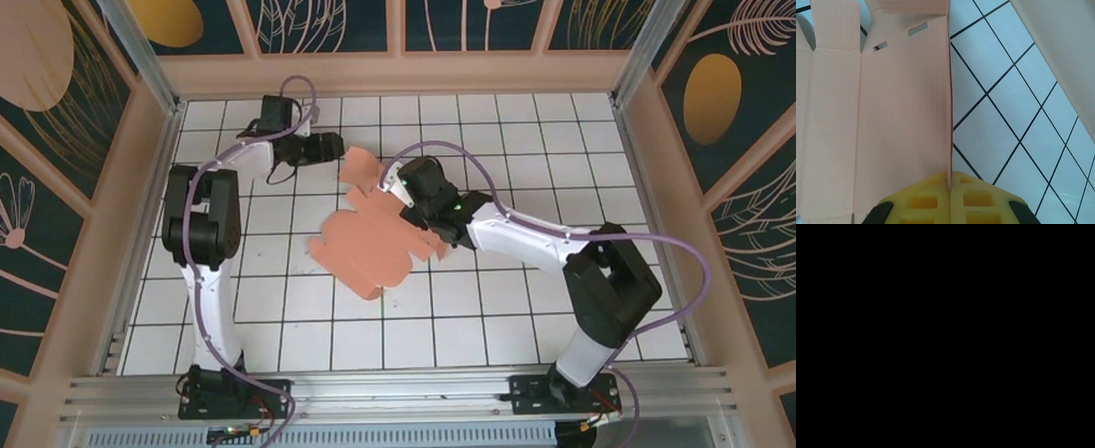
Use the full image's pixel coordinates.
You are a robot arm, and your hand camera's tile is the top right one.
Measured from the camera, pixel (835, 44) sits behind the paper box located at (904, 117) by 0.03 meters.
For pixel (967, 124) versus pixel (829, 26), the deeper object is pixel (967, 124).
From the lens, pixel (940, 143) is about 0.14 meters away.
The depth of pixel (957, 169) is 0.24 meters.
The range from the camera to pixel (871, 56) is 0.19 meters.
